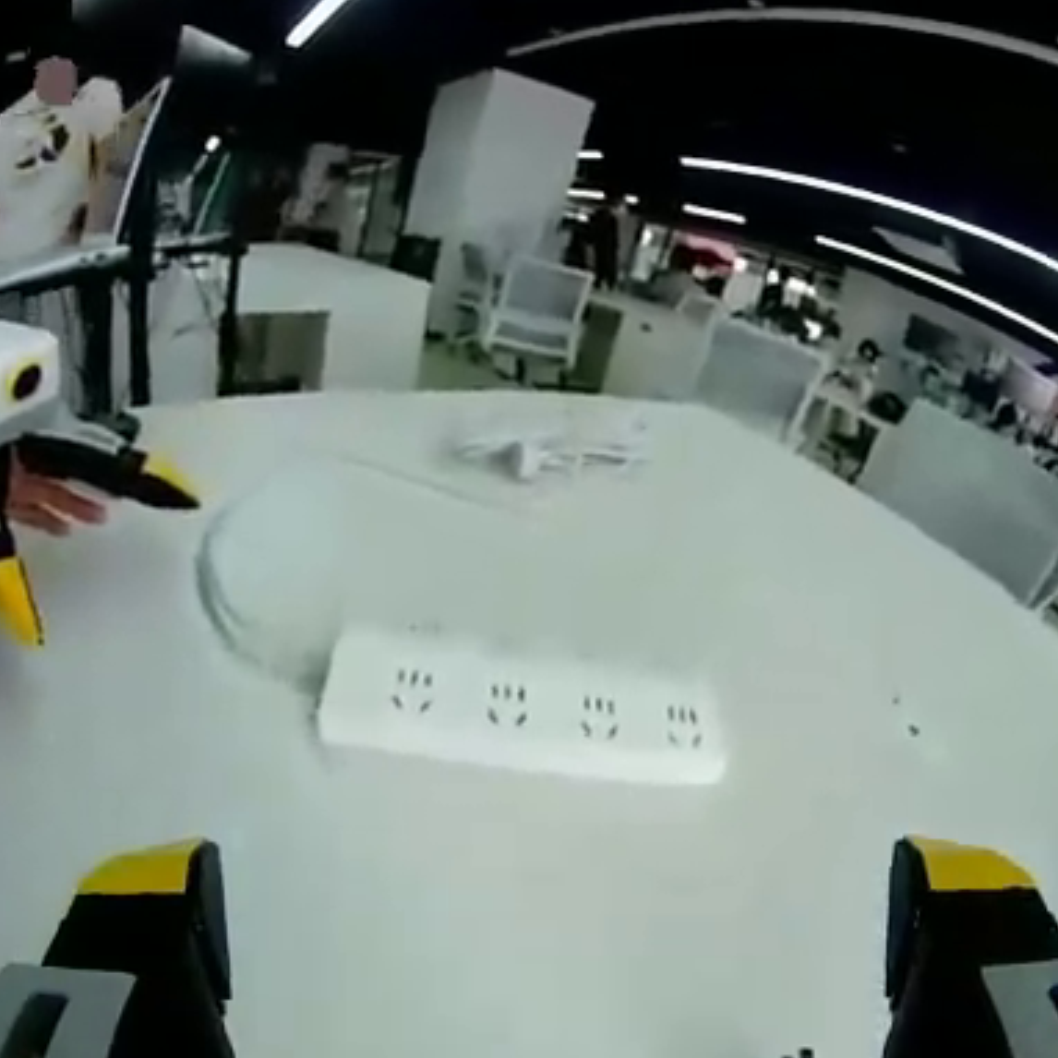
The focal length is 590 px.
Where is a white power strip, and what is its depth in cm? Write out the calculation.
Pixel: (522, 710)
Edge pixels: (516, 770), (532, 660)
Apparent span = √((532 − 516)² + (770 − 660)²) = 111 px
Physical span ≈ 5.6 cm
Depth = focal length × physical span / apparent span = 590 × 5.6 / 111 = 29.8 cm
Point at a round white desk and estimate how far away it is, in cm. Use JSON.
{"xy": [505, 962], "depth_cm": 19.2}
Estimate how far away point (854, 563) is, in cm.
62.6
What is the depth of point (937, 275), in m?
3.505
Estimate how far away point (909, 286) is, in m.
3.716
